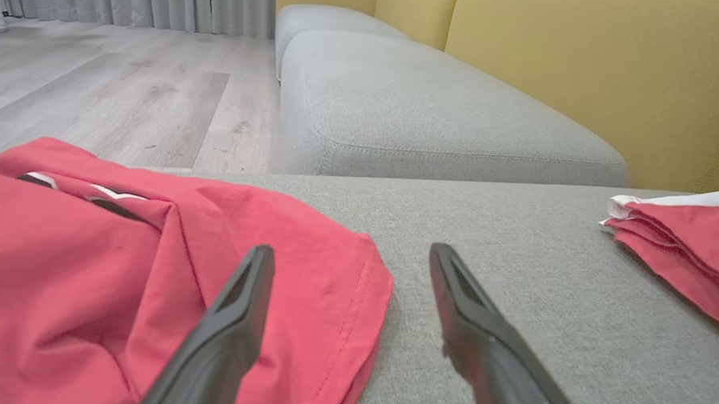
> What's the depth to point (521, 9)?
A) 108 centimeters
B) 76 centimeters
A
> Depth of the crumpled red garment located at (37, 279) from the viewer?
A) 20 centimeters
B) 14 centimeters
B
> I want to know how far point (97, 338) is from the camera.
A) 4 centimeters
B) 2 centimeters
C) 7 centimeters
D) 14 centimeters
D
